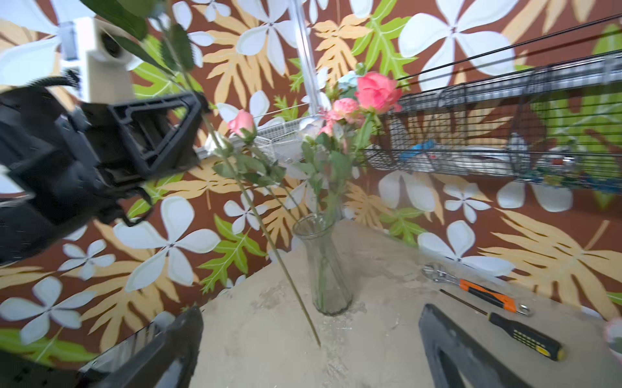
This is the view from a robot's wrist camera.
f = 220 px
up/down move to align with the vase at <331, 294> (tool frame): Down: 33.5 cm
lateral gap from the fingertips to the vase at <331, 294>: Right: 4.8 cm
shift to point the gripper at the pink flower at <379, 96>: Right: 10.5 cm, up: 6.3 cm
